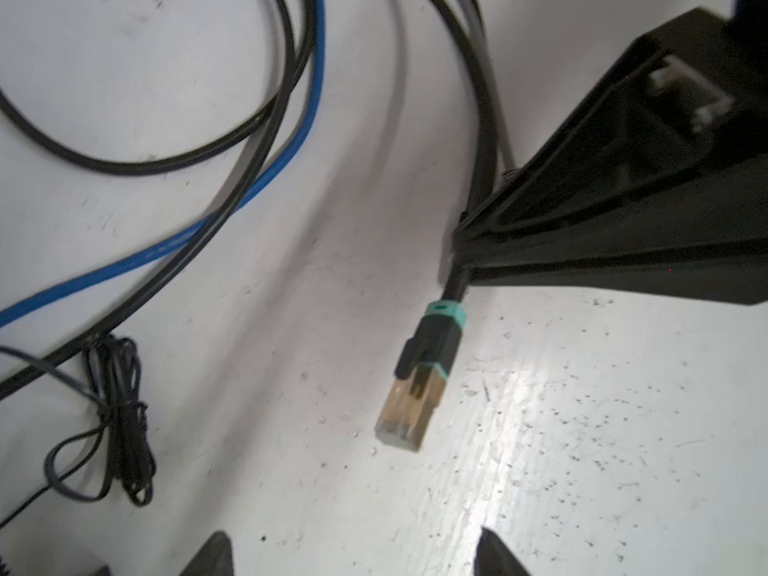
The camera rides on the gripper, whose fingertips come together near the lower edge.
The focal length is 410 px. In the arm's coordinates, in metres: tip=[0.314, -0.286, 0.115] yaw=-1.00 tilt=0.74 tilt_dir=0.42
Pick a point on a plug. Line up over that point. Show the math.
Plug: at (406, 414)
Where the gripper would land: (318, 493)
Offset right in the picture ~ 0.015 m
Offset up in the picture ~ 0.029 m
Picture right, in the arm's axes = (cos(yaw), sin(yaw)) = (cos(-1.00), sin(-1.00)) = (0.540, -0.841)
Picture up, in the arm's axes = (-sin(yaw), cos(yaw)) = (0.841, 0.540)
Move = offset right * picture right + offset up * picture up = 0.015 * (0.540, -0.841) + 0.029 * (0.841, 0.540) = (0.032, 0.003) m
New position = tip + move = (0.314, -0.286) + (0.032, 0.003) = (0.346, -0.283) m
Distance to move = sqrt(0.032**2 + 0.003**2) = 0.032 m
Already lined up (within 0.02 m)? 0.032 >= 0.02, so no
